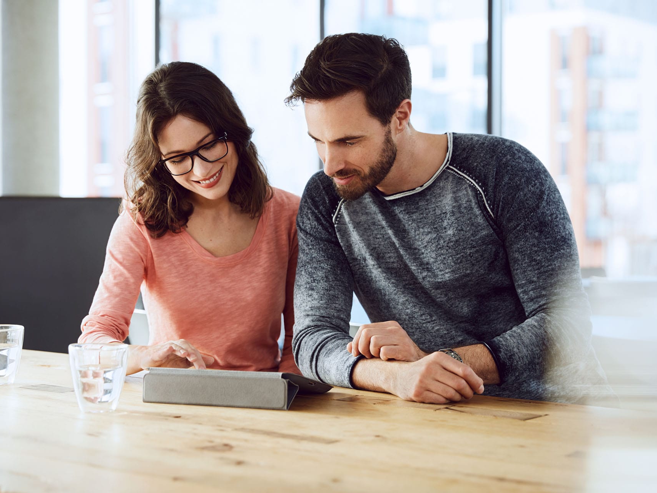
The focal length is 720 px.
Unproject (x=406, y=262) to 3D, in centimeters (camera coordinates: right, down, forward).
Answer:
(16, 3, 149)

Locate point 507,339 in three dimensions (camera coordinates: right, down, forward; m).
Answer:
(0.31, 0.16, 1.26)

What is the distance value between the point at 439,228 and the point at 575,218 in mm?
2886

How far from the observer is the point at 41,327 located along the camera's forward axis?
2.50 metres

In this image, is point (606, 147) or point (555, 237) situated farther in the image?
point (606, 147)

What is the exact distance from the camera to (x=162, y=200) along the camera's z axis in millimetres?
1579

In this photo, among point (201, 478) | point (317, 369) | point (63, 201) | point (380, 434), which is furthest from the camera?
point (63, 201)

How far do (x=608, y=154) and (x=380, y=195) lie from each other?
2817mm

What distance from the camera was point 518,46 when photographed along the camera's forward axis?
12.4ft

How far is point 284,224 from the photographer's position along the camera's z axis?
1.67m

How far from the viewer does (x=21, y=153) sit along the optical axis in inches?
159

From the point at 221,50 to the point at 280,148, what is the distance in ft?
3.06

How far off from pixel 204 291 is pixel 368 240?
1.22ft

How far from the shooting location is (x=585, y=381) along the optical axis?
1.40 meters

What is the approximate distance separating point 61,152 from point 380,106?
127 inches

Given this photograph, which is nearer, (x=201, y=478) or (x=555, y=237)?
(x=201, y=478)

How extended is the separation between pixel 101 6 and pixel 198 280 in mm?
4278

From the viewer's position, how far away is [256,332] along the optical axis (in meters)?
1.59

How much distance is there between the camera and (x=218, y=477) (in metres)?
0.70

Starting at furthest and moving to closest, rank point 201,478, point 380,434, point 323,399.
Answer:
point 323,399 > point 380,434 > point 201,478

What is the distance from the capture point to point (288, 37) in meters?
4.55

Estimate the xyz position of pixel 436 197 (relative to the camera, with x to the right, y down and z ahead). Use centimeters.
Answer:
(22, -10, 148)
